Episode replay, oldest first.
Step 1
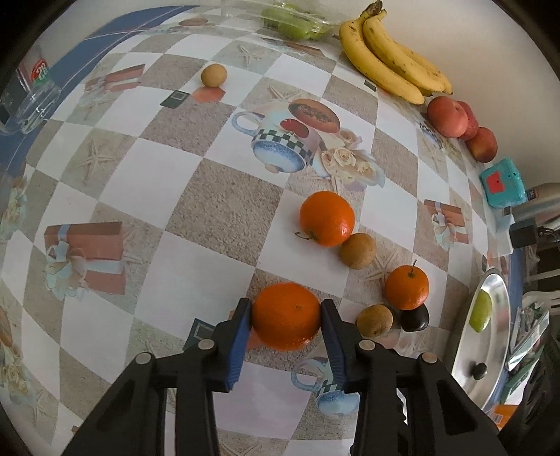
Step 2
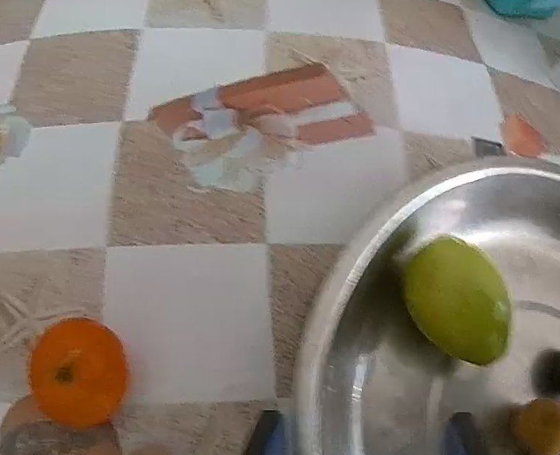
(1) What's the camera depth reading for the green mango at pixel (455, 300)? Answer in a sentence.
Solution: The estimated depth of the green mango at pixel (455, 300) from the camera is 14.9cm.
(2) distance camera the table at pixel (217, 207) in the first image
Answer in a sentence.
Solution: From where the picture was taken, the table at pixel (217, 207) in the first image is about 13.7cm away.
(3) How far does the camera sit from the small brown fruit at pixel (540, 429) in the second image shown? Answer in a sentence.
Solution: The picture puts the small brown fruit at pixel (540, 429) in the second image shown at a depth of 14.1cm.
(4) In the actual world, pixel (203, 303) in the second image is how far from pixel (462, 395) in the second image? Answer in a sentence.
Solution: The distance of pixel (203, 303) in the second image from pixel (462, 395) in the second image is about 11.0cm.
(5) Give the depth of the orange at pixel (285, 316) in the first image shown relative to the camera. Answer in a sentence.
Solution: The camera sees the orange at pixel (285, 316) in the first image shown at a depth of 10.4cm.
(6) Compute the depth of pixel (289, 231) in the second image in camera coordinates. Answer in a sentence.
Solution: The z-distance from the camera to pixel (289, 231) in the second image is 18.5cm.
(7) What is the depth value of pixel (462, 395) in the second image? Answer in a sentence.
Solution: Pixel (462, 395) in the second image is at a depth of 16.6cm.
